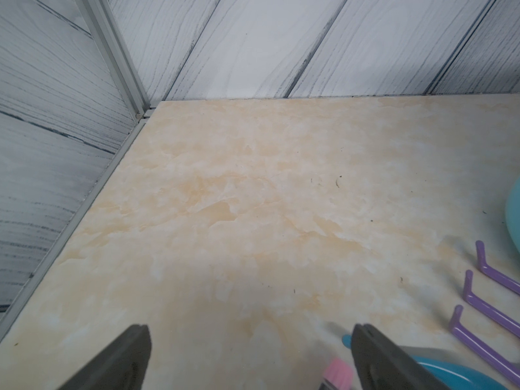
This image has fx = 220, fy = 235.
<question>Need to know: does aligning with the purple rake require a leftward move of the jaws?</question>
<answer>Nope.</answer>
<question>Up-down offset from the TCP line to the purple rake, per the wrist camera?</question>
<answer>53 mm down.</answer>
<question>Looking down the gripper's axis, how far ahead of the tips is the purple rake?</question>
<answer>15 mm.</answer>
